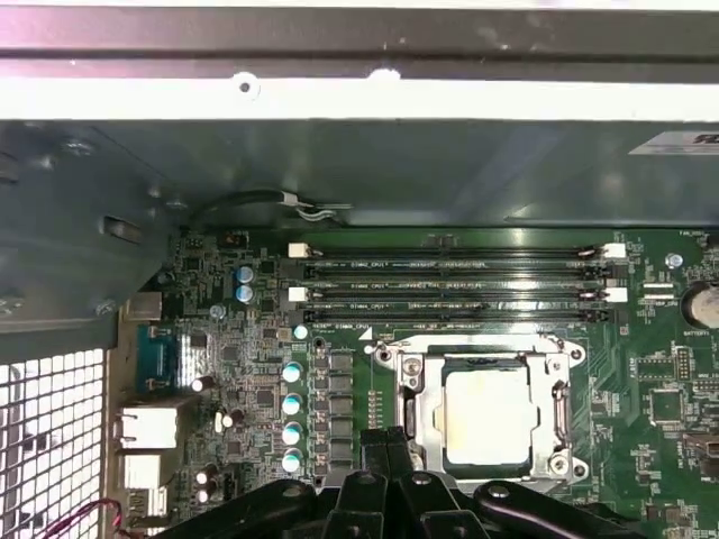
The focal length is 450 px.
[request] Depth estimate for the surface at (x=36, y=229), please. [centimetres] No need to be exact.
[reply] 10
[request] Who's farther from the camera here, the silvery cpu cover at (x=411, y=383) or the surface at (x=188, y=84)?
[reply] silvery cpu cover at (x=411, y=383)
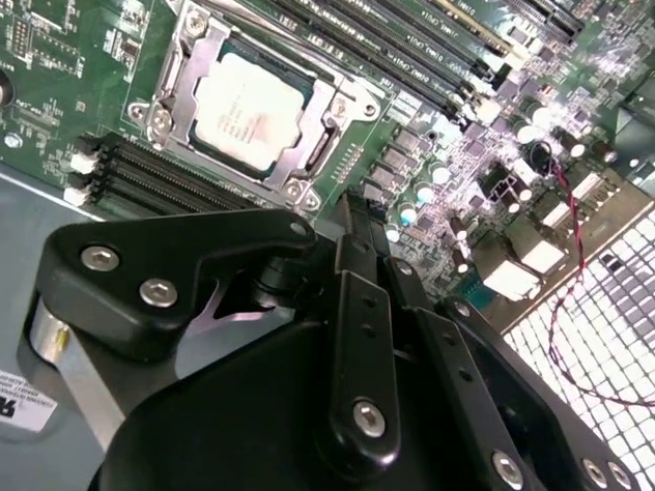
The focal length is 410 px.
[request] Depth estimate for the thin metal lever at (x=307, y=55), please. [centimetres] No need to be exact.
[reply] 17
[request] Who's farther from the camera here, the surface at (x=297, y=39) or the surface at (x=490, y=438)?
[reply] surface at (x=297, y=39)
